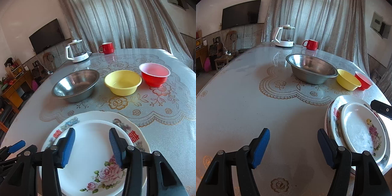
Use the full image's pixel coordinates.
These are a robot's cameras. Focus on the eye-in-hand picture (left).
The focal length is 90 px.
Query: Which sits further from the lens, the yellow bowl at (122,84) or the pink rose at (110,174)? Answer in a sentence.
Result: Measured from the camera, the farther of the pink rose at (110,174) and the yellow bowl at (122,84) is the yellow bowl.
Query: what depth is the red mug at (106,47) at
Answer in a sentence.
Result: The z-distance from the camera to the red mug at (106,47) is 639 millimetres.
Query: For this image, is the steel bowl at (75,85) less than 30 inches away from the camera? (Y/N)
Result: Y
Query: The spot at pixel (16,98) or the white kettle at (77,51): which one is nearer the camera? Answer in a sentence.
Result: Depth-wise, of the spot at pixel (16,98) and the white kettle at (77,51), the nearer is the white kettle at (77,51).
